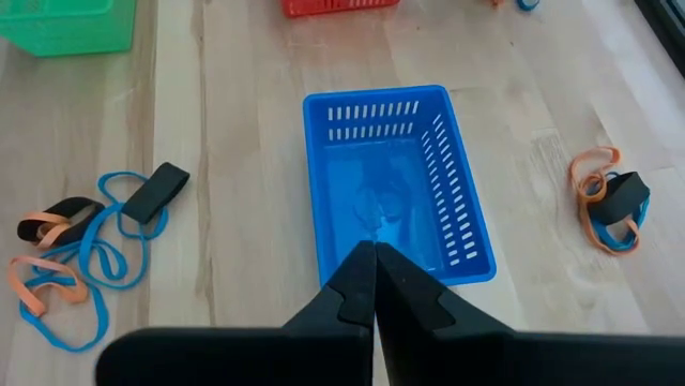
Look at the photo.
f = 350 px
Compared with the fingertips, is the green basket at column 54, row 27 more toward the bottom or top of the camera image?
The green basket at column 54, row 27 is nearer the top of the camera image than the fingertips.

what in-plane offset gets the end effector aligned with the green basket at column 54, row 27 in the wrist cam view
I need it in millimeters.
The offset is 263 mm left and 88 mm up.

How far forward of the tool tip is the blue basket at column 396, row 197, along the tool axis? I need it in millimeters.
182 mm.

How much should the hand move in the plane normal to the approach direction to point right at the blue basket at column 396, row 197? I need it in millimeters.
The in-plane displacement from the gripper axis to the blue basket at column 396, row 197 amounts to 34 mm right and 50 mm down.

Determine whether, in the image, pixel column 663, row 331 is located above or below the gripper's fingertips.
In the image, pixel column 663, row 331 is below the gripper's fingertips.

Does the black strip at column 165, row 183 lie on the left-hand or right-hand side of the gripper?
I'm going with left.

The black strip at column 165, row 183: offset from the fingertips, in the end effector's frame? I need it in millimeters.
Measured from the fingertips in gripper coordinates, the black strip at column 165, row 183 lies 152 mm left, 31 mm down and 162 mm forward.

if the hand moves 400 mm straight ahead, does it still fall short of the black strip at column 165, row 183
No.

